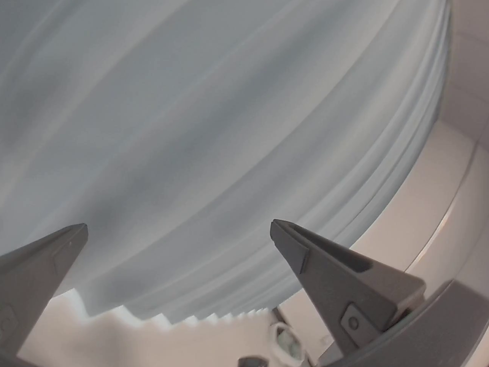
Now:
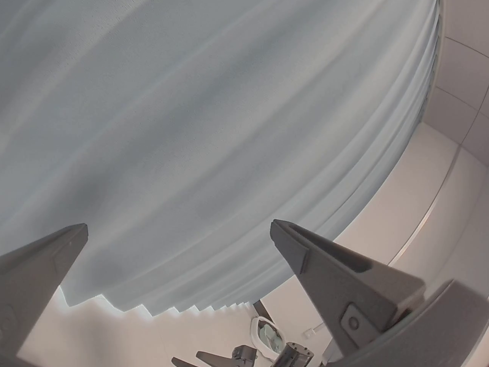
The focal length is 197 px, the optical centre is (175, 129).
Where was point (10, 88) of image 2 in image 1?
[21, 123]
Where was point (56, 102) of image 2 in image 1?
[68, 135]
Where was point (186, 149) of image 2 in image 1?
[203, 172]
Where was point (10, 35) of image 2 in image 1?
[17, 67]
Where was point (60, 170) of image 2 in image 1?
[77, 192]
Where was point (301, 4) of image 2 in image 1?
[316, 11]
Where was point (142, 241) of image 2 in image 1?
[160, 256]
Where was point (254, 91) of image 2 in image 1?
[271, 109]
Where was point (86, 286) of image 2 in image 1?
[105, 298]
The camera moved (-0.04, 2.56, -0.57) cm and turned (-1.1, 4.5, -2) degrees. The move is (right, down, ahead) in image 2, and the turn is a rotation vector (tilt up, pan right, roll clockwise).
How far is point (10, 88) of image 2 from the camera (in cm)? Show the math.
In image 1: (21, 123)
Lens distortion: too large to triangulate
Depth by eye ≈ 15.0 cm
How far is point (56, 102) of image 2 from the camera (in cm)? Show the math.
In image 1: (68, 135)
Lens distortion: too large to triangulate
Depth by eye ≈ 18.5 cm
